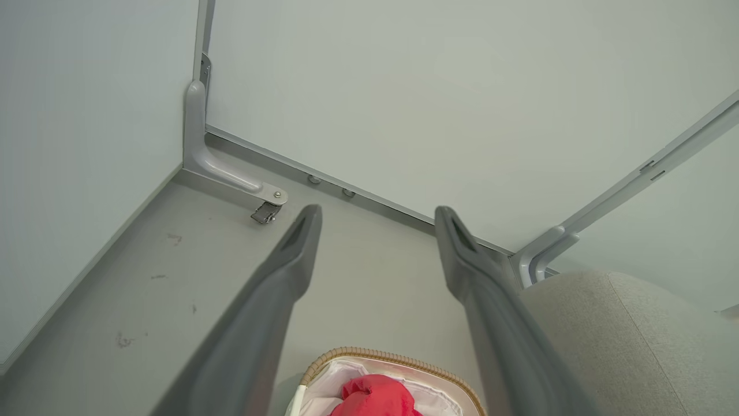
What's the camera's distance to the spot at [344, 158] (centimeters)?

The camera is 66.4 cm from the spot at [344, 158].

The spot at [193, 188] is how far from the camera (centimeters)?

It's 59.8 cm away.

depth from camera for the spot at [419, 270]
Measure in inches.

That's 29.5 in.

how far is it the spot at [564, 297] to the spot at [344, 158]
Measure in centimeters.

Roughly 53.7 cm.

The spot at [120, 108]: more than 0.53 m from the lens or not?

no

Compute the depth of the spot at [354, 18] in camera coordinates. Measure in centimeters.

46.8 cm.

